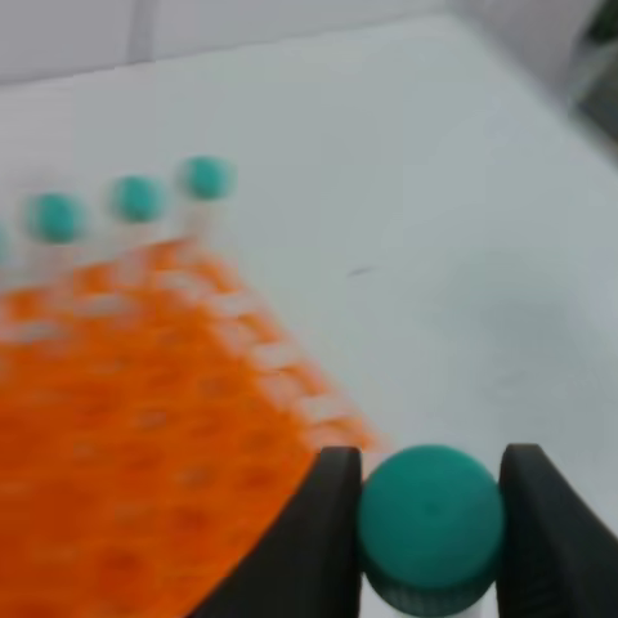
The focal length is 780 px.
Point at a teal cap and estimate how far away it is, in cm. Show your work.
Location: (433, 516)
Edges: (358, 531), (502, 531)
Size in the image = 502 − 358 = 144 px
Physical size ≈ 1.9 cm
Depth = focal length × physical size / size in the image = 780 × 1.9 / 144 = 10.3 cm
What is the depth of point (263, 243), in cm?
51.4
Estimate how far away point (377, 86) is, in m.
0.671
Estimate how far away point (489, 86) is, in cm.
74.2
